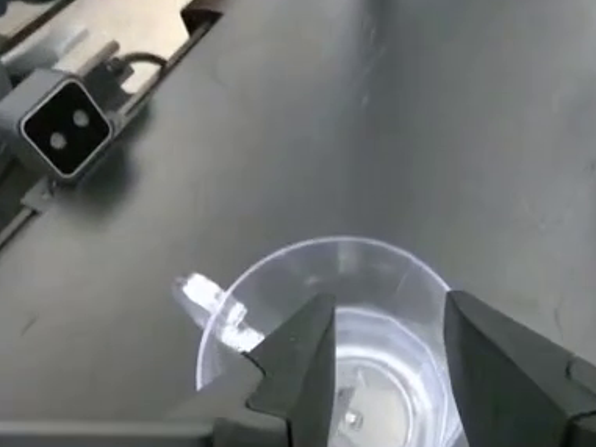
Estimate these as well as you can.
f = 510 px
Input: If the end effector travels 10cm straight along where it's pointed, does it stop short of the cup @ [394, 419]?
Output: no
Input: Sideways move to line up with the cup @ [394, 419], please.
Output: 0.9cm to the right
